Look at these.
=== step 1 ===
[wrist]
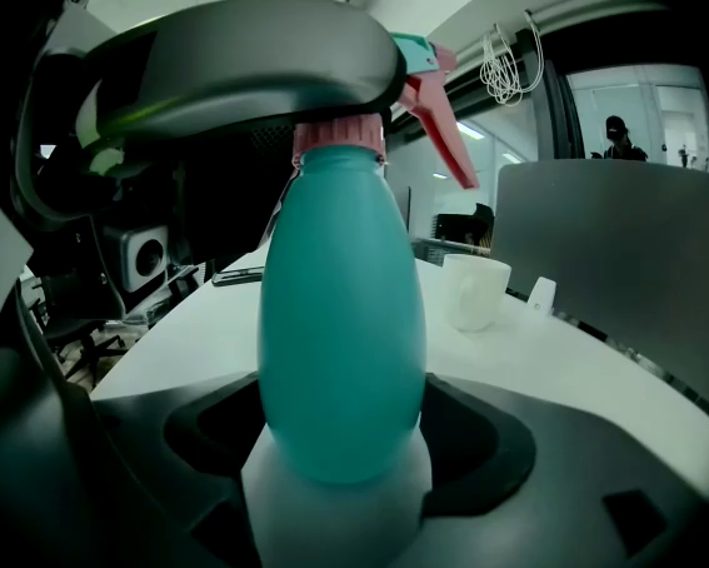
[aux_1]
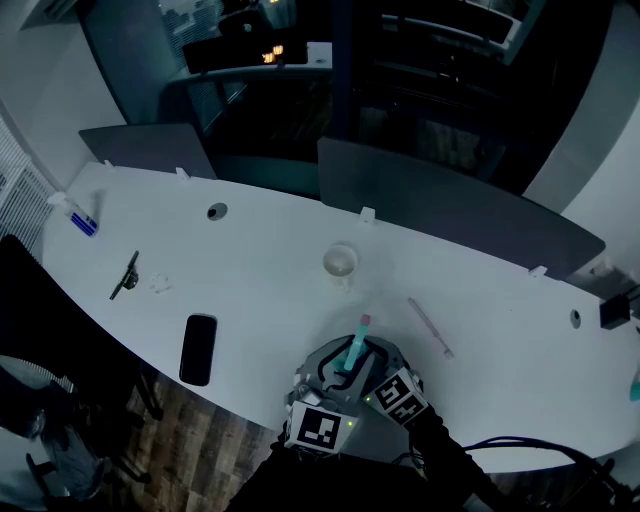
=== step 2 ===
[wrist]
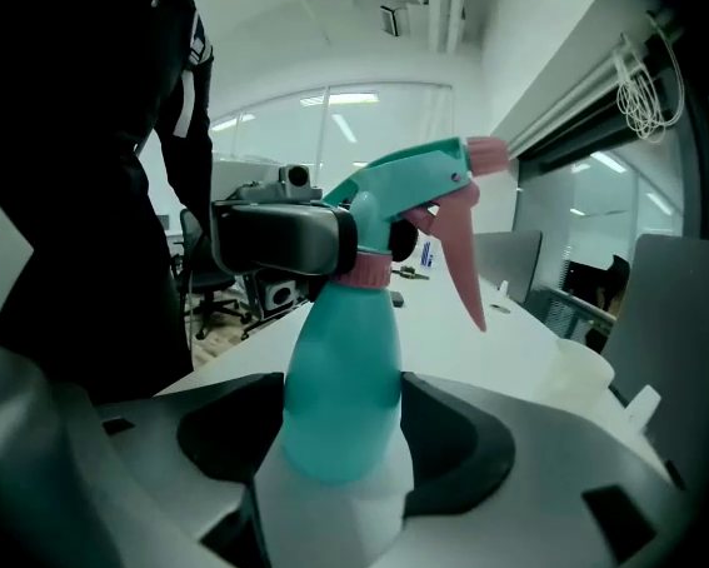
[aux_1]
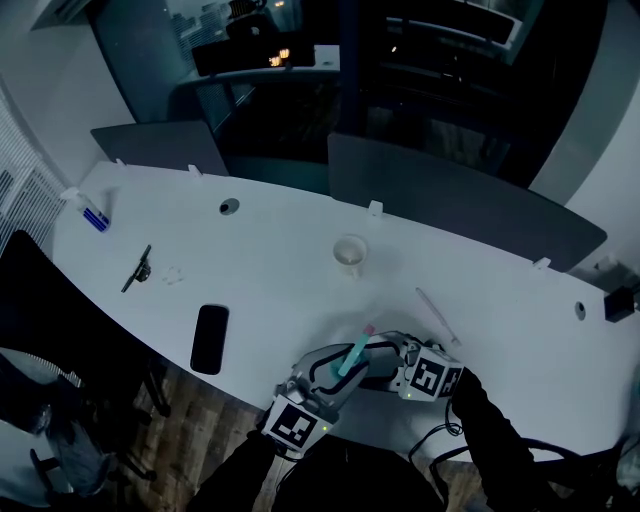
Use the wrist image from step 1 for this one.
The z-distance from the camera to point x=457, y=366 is 15 cm.
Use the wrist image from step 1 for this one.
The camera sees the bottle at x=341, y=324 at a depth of 5 cm.
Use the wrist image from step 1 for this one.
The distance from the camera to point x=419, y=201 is 164 cm.
